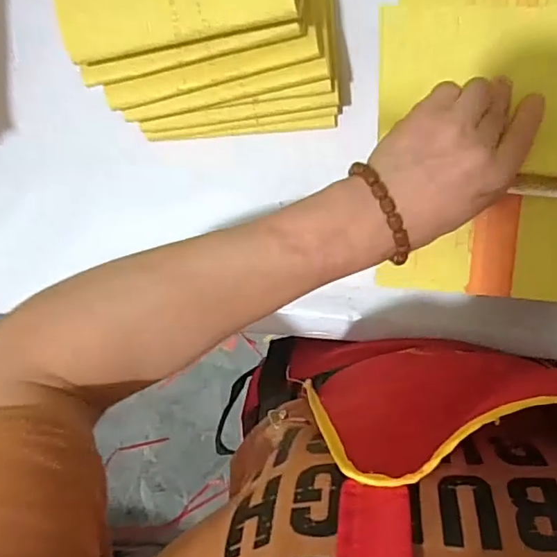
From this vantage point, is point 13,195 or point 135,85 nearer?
point 135,85

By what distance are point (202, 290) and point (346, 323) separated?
0.195m

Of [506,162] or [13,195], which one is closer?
[506,162]

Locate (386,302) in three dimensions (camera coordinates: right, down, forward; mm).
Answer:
(92, 21, 456)

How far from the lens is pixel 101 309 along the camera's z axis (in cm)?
28.4

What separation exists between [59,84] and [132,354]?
32.5 centimetres

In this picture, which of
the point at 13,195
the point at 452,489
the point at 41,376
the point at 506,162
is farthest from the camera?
the point at 13,195

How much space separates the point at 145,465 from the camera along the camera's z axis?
1456 mm

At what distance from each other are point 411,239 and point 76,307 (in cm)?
17.5

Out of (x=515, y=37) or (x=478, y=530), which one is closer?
(x=478, y=530)

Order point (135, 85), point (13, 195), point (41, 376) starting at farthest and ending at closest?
point (13, 195), point (135, 85), point (41, 376)

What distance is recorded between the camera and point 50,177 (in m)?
0.517

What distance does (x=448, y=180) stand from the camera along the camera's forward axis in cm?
29.0

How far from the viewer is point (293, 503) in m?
0.198

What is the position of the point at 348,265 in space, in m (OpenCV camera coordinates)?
(0.040, -0.007, 0.308)

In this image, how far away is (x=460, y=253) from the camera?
35.4cm

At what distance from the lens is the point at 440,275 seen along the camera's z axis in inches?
14.10

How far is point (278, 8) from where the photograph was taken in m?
0.351

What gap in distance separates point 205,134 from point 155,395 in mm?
1093

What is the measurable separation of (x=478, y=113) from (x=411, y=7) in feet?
0.337

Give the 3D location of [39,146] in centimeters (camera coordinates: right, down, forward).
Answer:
(-19.2, -10.8, 51.7)

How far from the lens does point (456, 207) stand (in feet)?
0.969

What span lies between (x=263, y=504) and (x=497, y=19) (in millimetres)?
325
